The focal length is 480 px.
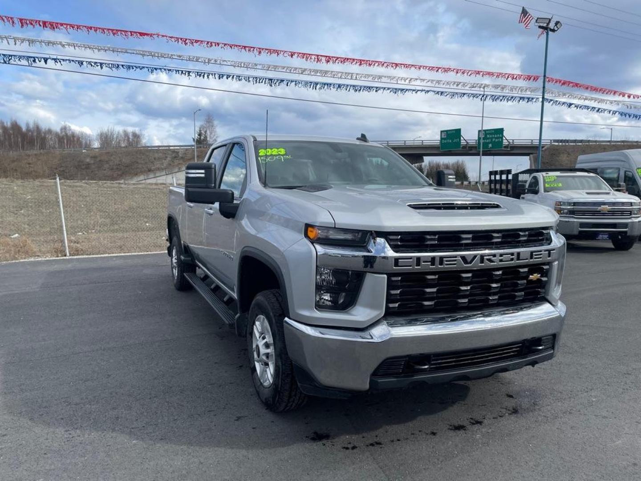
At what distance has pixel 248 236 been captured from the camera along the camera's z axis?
3553 millimetres

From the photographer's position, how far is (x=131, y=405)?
3482mm

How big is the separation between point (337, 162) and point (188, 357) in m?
2.25

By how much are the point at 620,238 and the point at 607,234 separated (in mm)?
528

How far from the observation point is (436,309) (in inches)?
112

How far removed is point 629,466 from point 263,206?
9.03 ft

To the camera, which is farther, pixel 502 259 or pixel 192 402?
pixel 192 402

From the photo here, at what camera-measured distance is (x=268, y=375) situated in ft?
10.8

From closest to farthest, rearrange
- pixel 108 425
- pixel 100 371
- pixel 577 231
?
pixel 108 425
pixel 100 371
pixel 577 231

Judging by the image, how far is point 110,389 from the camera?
3756 mm

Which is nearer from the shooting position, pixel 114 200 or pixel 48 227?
pixel 48 227

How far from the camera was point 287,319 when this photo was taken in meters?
2.88

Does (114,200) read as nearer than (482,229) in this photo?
No

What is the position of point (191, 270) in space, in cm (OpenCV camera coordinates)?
(-173, 40, 647)

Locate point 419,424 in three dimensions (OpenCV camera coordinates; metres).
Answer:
(0.66, 1.22, 3.22)

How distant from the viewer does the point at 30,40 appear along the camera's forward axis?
1360 centimetres

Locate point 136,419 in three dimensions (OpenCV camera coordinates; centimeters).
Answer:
(-125, 121, 328)

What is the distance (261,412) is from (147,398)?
904 millimetres

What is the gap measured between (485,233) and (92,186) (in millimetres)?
27151

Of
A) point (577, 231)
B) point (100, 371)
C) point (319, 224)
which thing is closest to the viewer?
point (319, 224)

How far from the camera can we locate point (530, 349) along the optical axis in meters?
3.06

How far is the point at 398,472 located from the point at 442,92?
18.0 metres

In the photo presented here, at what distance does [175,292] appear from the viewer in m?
6.94
